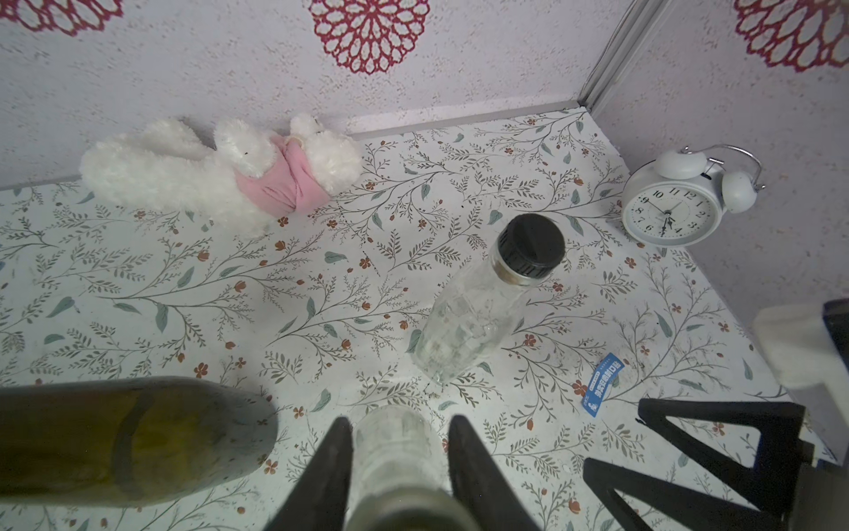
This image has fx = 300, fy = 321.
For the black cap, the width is 30mm.
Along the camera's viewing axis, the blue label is 371mm out.
